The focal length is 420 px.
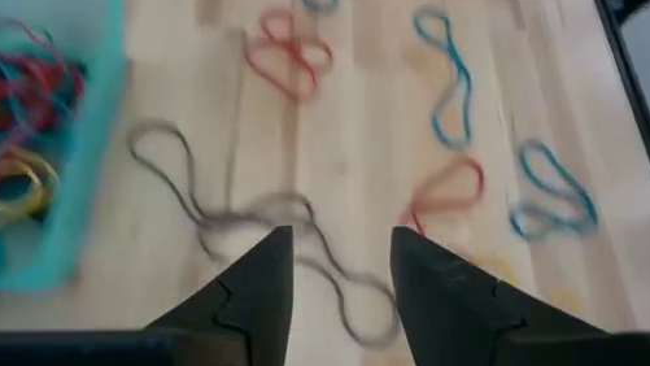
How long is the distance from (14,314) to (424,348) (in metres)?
0.235

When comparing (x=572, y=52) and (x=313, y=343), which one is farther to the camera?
(x=572, y=52)

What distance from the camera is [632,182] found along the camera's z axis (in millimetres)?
368

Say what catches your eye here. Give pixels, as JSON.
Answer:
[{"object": "dark band", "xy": [264, 213]}]

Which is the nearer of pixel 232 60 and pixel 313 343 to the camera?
pixel 313 343

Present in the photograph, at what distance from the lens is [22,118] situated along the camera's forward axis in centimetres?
23.1

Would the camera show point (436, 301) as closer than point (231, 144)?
Yes

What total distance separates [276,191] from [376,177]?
0.246 ft

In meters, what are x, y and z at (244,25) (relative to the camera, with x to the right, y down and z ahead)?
(-0.065, -0.127, 0.331)

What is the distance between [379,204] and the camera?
0.301 meters

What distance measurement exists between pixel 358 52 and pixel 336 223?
0.495 ft

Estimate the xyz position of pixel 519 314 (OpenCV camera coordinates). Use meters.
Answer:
(0.029, 0.020, 0.064)

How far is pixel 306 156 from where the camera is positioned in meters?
0.301

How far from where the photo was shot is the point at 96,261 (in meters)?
0.241

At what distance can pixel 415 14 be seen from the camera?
0.383 meters

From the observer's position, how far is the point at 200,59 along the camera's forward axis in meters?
0.309

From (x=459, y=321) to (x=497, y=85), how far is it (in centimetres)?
34.7

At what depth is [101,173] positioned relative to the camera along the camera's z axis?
26.0 cm
